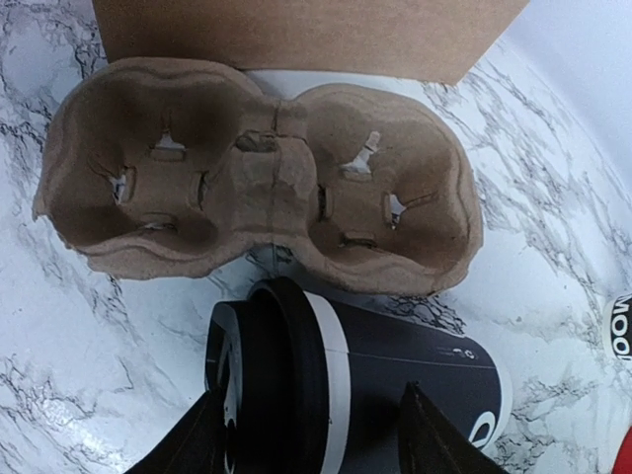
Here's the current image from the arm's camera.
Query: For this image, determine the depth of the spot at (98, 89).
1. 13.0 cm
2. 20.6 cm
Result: 1.
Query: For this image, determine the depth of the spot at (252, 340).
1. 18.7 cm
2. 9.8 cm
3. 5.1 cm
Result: 2.
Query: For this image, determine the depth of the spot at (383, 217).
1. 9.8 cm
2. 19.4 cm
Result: 2.
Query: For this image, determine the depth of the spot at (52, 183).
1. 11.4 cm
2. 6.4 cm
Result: 1.
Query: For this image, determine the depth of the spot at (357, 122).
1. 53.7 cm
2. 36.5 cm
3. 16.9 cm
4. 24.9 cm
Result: 3.
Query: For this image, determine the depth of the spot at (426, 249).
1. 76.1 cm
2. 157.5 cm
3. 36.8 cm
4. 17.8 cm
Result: 4.
